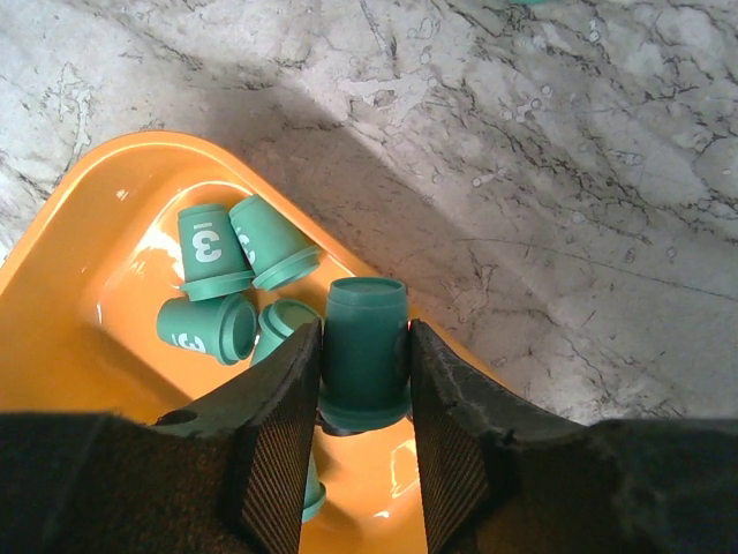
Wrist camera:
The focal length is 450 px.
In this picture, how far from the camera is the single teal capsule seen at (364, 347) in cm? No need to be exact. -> Its depth is about 14 centimetres.
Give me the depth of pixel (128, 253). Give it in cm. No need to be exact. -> Maybe 24 centimetres.
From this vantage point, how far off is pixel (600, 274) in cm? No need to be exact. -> Somewhere near 24 centimetres.
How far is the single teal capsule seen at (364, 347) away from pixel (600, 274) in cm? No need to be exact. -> About 17 centimetres, straight-line.
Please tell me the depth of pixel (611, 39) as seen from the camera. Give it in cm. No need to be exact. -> Depth: 22 centimetres.
